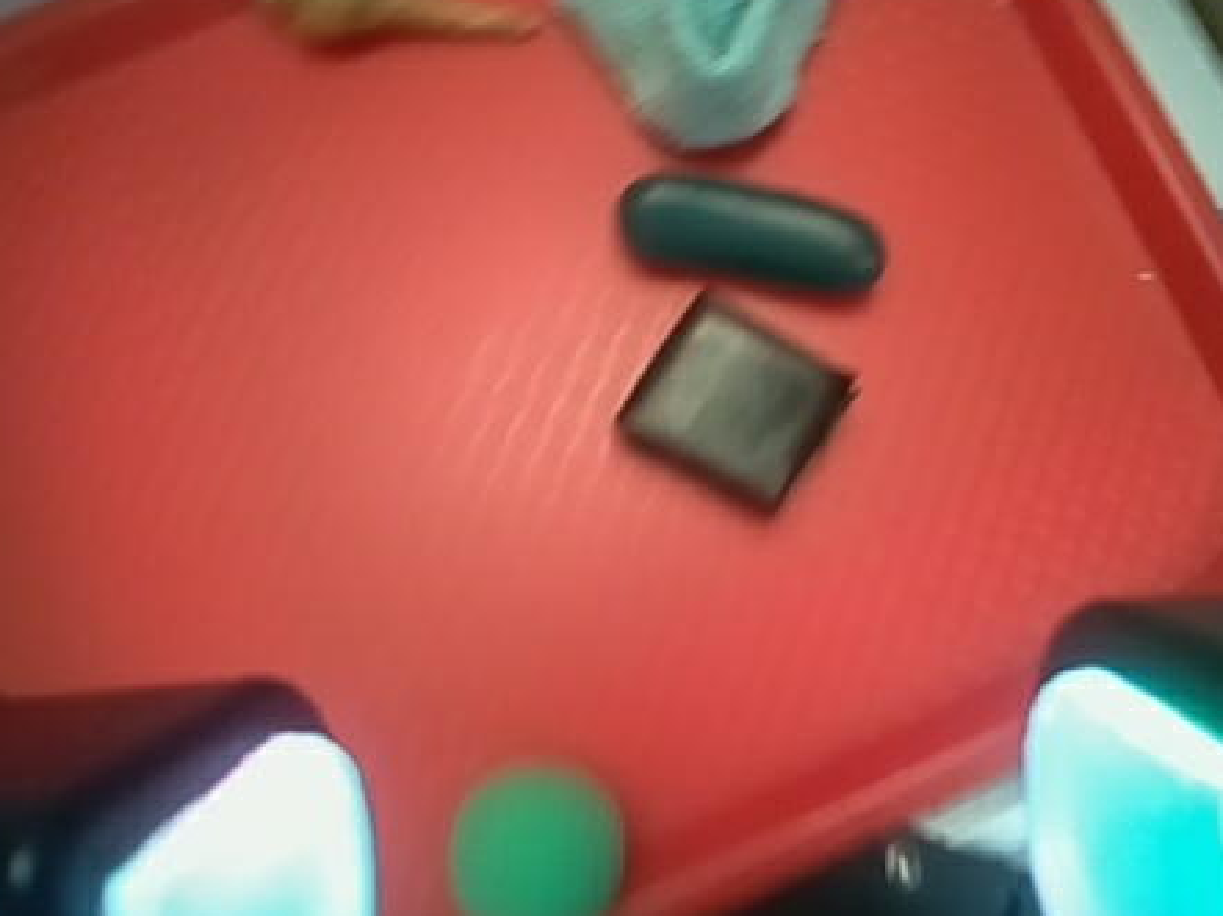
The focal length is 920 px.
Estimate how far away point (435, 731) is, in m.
0.23
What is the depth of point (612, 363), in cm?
25.5
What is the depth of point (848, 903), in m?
0.21
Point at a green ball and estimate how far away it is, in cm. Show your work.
Location: (540, 831)
Edges: (452, 859), (621, 859)
Apparent size = 621 - 452 = 169 px
Physical size: about 3.8 cm
Distance from the camera = focal length * physical size / apparent size = 920 * 3.8 / 169 = 20.7 cm
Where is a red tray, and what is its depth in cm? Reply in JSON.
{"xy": [264, 333], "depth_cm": 25.2}
